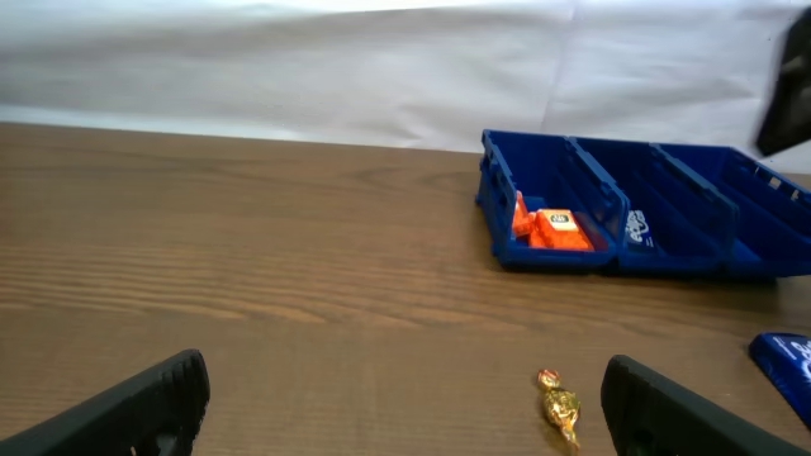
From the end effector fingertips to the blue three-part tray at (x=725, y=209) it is fifteen inches.
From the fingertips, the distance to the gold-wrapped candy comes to eight inches.
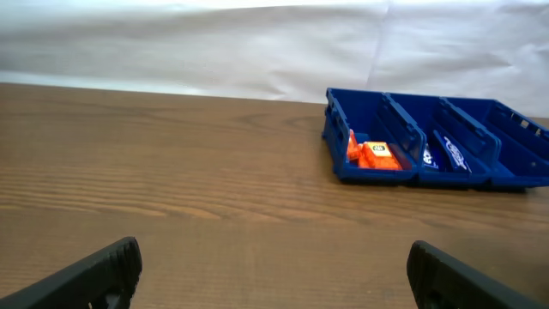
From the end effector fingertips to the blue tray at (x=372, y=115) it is seventeen inches.
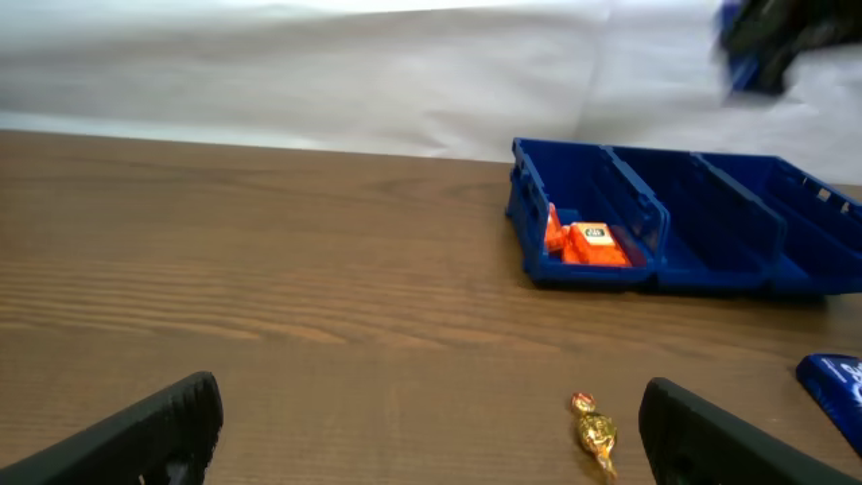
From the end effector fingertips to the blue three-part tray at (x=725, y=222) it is seventeen inches.
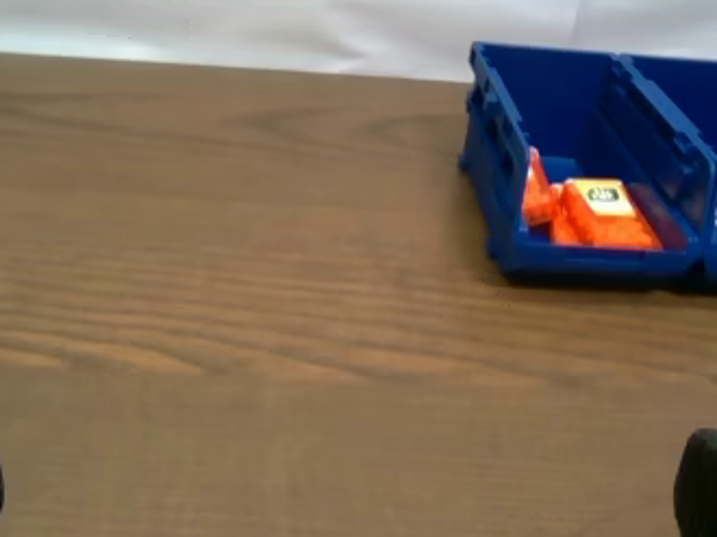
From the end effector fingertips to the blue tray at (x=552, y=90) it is sixteen inches.
